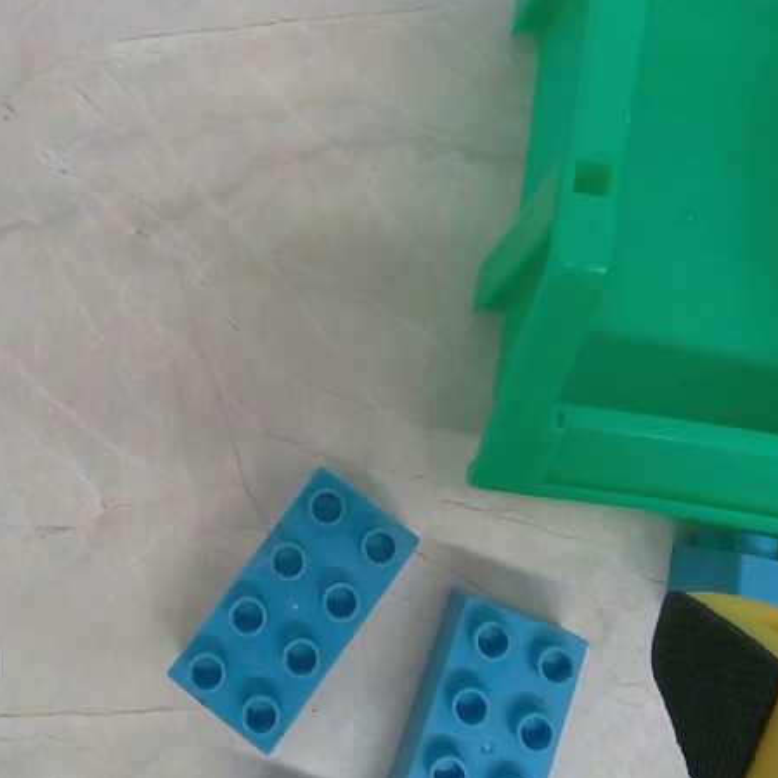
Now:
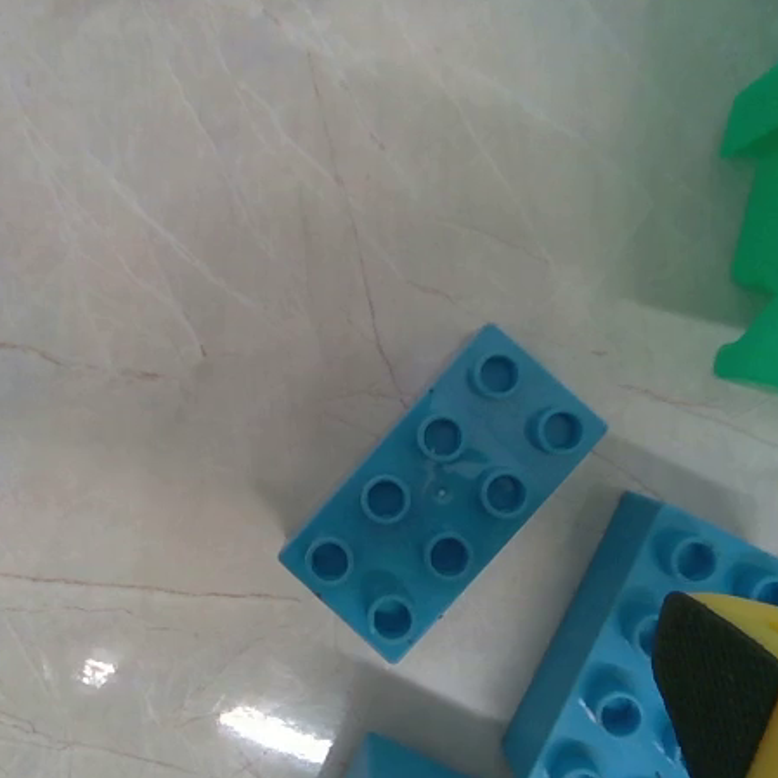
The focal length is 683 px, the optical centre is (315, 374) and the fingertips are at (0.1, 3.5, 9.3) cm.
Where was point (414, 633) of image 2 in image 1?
[281, 726]
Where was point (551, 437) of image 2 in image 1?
[373, 553]
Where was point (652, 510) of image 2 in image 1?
[462, 602]
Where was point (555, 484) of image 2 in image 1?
[381, 590]
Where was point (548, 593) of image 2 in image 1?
[401, 678]
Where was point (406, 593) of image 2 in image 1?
[271, 693]
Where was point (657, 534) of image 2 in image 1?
[467, 622]
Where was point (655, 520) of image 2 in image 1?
[464, 611]
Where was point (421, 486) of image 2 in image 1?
[275, 603]
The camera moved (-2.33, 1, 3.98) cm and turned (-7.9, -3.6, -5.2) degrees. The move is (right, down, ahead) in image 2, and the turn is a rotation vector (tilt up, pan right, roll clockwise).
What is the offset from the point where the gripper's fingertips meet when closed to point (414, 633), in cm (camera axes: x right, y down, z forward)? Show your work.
Match in image 1: (281, 726)
Lens distortion: small
Without the rotation = (281, 726) rotated by (7.9, 3.6, 5.2) degrees = (299, 611)
Shift in x = 299 - 414 = -115 px
Pixels from centre = 299 - 315 = -16 px
Depth = (focal length * move right - pixels from centre * move ahead) / shift = (683 * (-2.33) - (-16) * 3.98) / (-115) = (-1591.39 - (-63.68)) / (-115) = -1527.71 / (-115) = 13.3 cm
Right of the camera = (x - centre x) * depth / focal length = (414 - 315) * 13.3 / 683 = 1.9 cm
Down from the camera = (y - centre y) * depth / focal length = (633 - 374) * 13.3 / 683 = 5.0 cm
Offset = (right, down, depth) - fingertips = (1.9, 5.0, 13.3) - (0.1, 3.5, 9.3) = (1.8, 1.5, 4.0) cm
Would closing now pinch that exact spot? no
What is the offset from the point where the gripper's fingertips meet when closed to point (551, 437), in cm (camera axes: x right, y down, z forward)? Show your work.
Match in image 1: (373, 553)
Lens distortion: small
Without the rotation = (373, 553) rotated by (7.9, 3.6, 5.2) degrees = (402, 463)
Shift in x = 402 - 551 = -149 px
Pixels from centre = 402 - 315 = 87 px
Depth = (focal length * move right - pixels from centre * move ahead) / shift = (683 * (-2.33) - 87 * 3.98) / (-149) = (-1591.39 - 346.26) / (-149) = -1937.65 / (-149) = 13.0 cm
Right of the camera = (x - centre x) * depth / focal length = (551 - 315) * 13.0 / 683 = 4.5 cm
Down from the camera = (y - centre y) * depth / focal length = (437 - 374) * 13.0 / 683 = 1.2 cm
Offset = (right, down, depth) - fingertips = (4.5, 1.2, 13.0) - (0.1, 3.5, 9.3) = (4.4, -2.3, 3.7) cm
Would closing now pinch that exact spot? no
